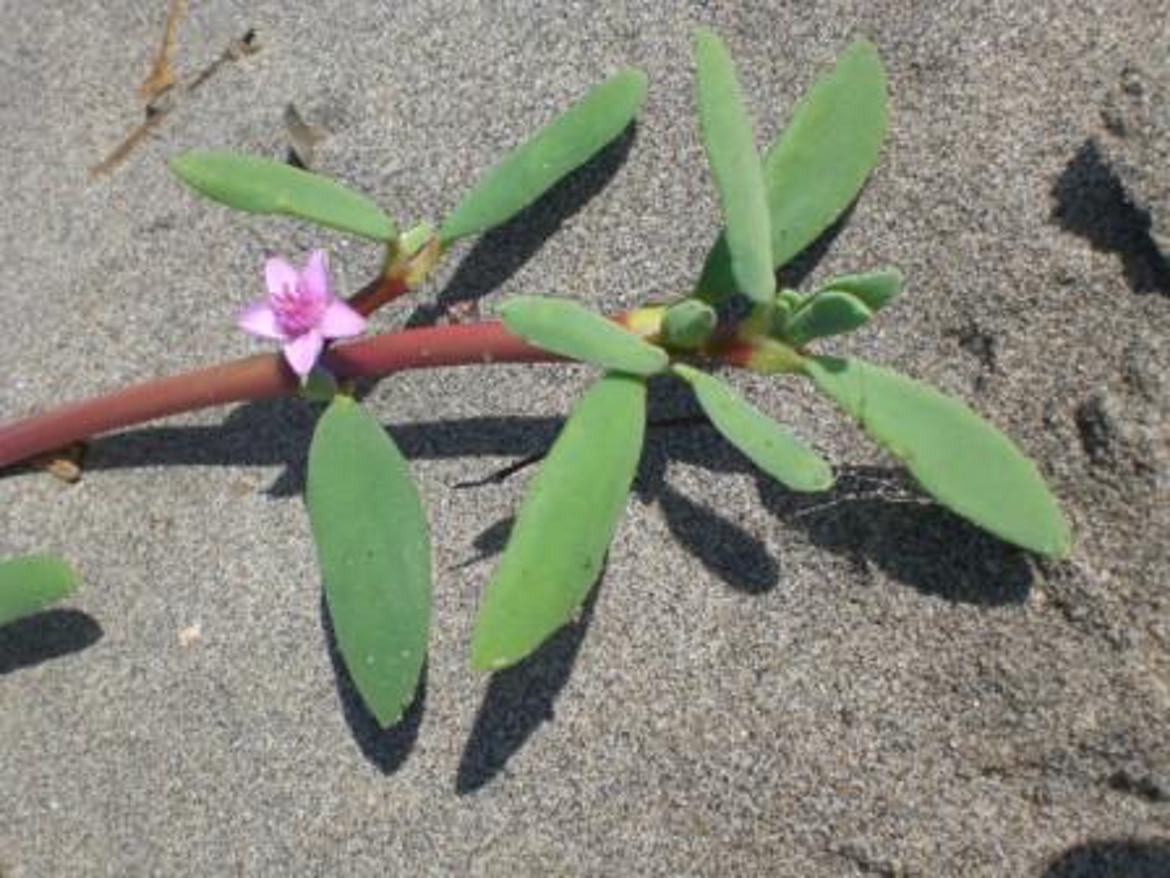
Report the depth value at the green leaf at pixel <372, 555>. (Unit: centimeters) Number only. 24.1
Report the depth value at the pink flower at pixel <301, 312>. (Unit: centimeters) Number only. 24.5
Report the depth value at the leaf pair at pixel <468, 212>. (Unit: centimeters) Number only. 25.2
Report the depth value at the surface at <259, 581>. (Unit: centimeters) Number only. 26.2
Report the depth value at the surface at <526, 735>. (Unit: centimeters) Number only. 24.5
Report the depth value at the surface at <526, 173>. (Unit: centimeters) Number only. 25.1
